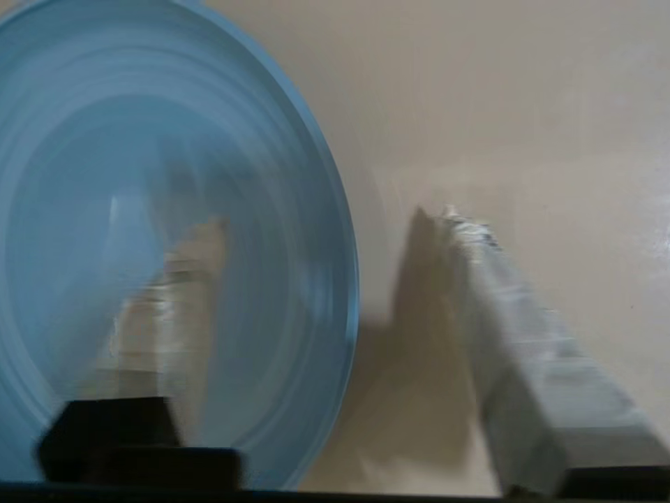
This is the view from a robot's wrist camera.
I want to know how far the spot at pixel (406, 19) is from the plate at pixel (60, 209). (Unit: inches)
About 5.6 inches.
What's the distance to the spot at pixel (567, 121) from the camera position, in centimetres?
Roughly 12.9 centimetres from the viewpoint.
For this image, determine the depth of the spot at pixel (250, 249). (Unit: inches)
Roughly 5.9 inches.
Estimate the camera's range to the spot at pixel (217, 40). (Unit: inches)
About 5.6 inches from the camera.
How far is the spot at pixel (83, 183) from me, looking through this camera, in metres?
Maybe 0.164 metres.
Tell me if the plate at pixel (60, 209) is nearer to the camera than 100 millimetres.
No.
